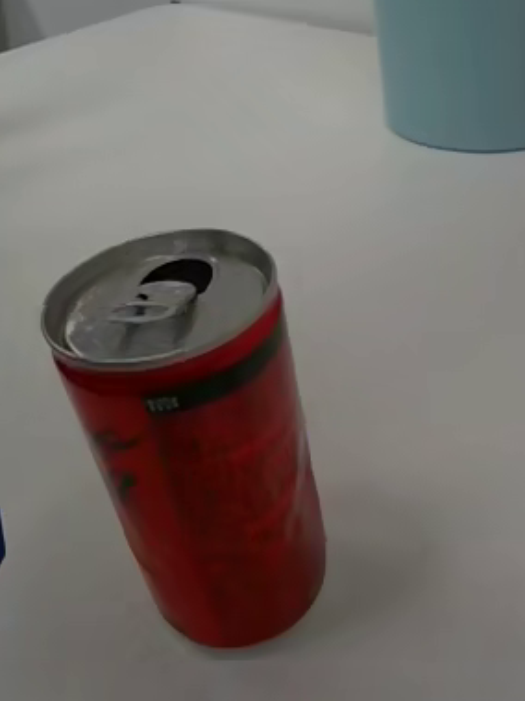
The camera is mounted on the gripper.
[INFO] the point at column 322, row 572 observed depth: 214 mm
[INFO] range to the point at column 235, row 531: 171 mm
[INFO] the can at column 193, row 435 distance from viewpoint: 149 mm
